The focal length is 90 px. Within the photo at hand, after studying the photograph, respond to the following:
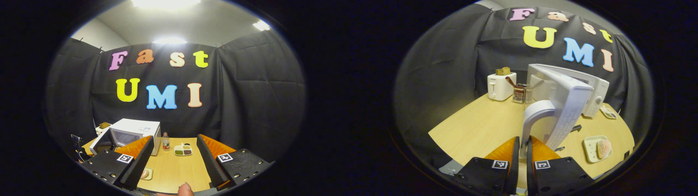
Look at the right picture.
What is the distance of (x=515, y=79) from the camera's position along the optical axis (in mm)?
621

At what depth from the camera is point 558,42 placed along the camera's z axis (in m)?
0.625

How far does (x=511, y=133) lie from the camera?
0.997 feet

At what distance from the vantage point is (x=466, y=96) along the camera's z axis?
755mm

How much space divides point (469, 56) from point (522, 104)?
30.34 inches

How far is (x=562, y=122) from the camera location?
99mm

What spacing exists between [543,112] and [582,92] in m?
0.054

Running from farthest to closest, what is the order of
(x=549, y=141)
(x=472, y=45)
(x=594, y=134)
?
(x=472, y=45)
(x=594, y=134)
(x=549, y=141)

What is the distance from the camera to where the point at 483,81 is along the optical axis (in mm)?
866

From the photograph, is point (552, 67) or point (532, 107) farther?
point (552, 67)

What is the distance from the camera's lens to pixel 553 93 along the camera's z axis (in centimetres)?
11.5

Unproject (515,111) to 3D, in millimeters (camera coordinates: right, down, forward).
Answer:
(-43, 67, 452)

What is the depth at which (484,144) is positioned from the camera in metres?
0.237

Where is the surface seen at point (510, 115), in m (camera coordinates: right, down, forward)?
(-0.066, 0.086, 0.413)

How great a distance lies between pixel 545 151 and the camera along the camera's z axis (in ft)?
0.302

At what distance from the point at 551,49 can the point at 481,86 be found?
0.855m

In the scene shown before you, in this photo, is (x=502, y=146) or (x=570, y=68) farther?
(x=570, y=68)

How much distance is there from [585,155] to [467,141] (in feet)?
1.413

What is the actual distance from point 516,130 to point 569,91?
0.967ft

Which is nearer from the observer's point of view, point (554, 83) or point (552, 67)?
point (554, 83)

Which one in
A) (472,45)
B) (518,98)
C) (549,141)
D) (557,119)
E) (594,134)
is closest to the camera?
(557,119)

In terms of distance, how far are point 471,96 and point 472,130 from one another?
67.5cm

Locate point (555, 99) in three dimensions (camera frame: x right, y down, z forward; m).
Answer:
(0.041, -0.001, 0.108)
